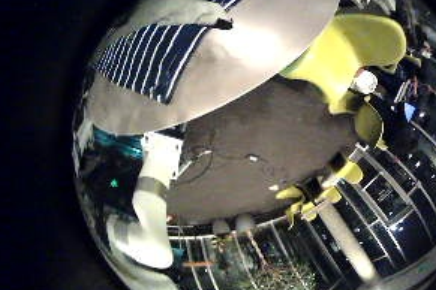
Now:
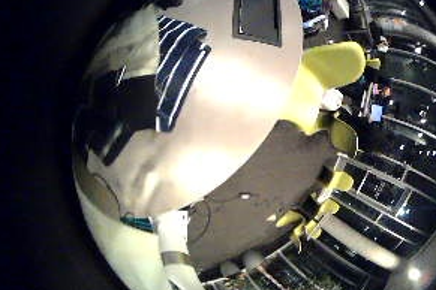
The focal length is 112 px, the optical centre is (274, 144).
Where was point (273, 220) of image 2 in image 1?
[274, 190]
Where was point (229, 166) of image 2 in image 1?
[235, 88]
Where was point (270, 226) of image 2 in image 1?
[270, 195]
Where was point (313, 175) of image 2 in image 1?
[326, 158]
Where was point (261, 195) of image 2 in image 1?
[269, 161]
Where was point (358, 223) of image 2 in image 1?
[353, 221]
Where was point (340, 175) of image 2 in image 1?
[352, 166]
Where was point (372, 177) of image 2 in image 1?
[382, 179]
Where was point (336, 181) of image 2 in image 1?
[346, 171]
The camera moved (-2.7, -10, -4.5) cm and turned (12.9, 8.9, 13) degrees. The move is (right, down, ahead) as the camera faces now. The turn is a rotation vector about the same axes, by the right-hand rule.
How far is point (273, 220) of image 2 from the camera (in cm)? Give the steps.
In image 1: (274, 190)
Lens distortion: too large to triangulate
Depth by eye ≈ 203.1 cm
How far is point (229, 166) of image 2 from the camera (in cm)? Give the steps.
In image 1: (235, 88)
Lens distortion: too large to triangulate
Depth by eye ≈ 26.5 cm
